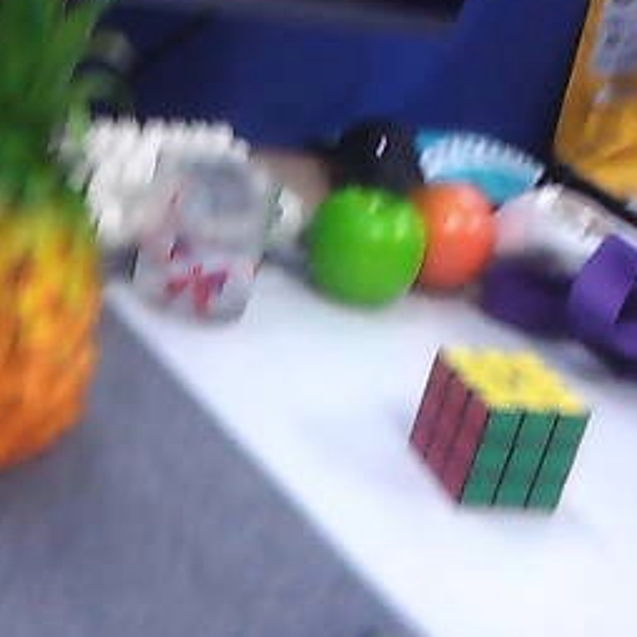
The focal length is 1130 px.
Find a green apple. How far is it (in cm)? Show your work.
Pixel: (364, 239)
Edges: (309, 247), (425, 247)
Apparent span = 425 − 309 = 116 px
True span ≈ 7.6 cm
Depth = focal length × true span / apparent span = 1130 × 7.6 / 116 = 74.0 cm
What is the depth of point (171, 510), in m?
0.460
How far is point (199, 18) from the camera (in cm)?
88.8
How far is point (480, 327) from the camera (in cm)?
78.6
